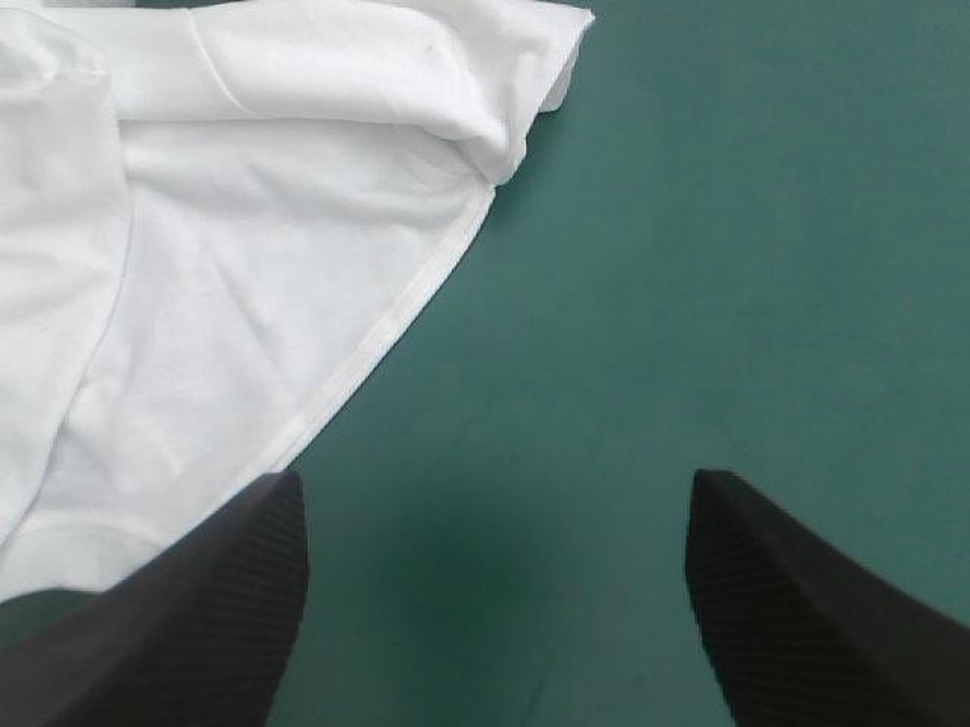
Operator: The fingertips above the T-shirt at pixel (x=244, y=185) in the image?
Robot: No.
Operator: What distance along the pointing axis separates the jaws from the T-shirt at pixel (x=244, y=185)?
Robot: Close to 20 cm.
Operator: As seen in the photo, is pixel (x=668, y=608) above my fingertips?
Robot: No.
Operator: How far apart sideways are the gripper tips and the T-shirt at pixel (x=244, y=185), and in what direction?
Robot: Best guess: 10 cm left.
